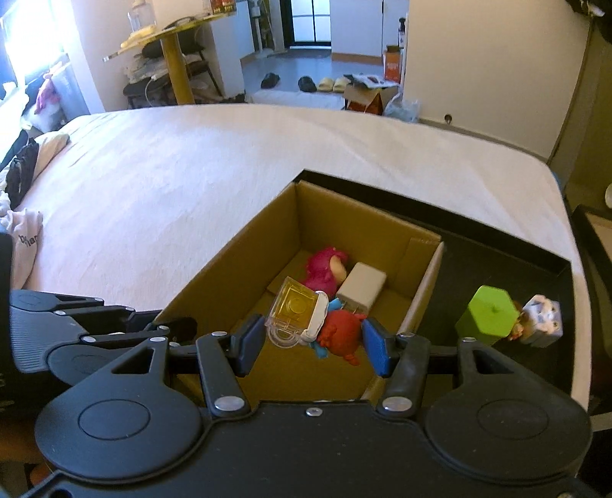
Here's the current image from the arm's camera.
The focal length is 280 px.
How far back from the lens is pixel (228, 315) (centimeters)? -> about 24.8 centimeters
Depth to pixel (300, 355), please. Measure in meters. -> about 0.244 meters
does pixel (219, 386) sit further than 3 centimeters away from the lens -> yep
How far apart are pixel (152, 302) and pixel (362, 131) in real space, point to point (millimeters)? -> about 458 millimeters
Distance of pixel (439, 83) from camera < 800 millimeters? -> nope
